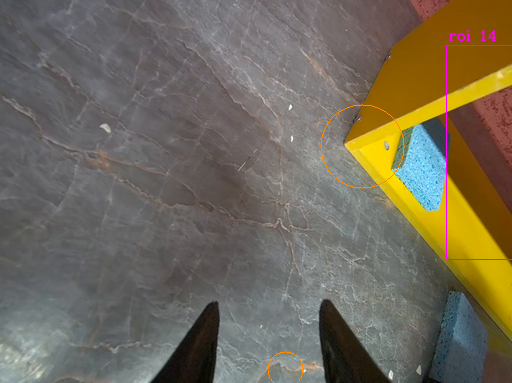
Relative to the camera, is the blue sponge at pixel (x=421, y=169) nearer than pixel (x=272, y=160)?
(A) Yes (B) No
B

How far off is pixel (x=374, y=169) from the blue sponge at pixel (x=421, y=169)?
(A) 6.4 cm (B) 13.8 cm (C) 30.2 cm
A

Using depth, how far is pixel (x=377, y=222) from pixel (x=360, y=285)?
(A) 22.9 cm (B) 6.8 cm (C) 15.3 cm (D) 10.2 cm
B

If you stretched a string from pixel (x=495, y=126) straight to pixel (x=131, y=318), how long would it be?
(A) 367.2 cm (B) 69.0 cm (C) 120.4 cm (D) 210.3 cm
B

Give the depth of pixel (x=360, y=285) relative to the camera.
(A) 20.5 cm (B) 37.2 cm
A

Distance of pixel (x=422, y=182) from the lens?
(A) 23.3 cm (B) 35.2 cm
A

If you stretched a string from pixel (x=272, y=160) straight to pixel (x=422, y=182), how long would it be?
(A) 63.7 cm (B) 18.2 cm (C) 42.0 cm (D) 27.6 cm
B

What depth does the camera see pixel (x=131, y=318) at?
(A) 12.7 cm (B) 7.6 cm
A

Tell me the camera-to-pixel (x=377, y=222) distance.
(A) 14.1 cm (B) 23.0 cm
B

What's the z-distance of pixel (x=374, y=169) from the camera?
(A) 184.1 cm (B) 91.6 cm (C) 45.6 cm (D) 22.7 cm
D

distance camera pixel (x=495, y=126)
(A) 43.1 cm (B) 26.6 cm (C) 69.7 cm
A

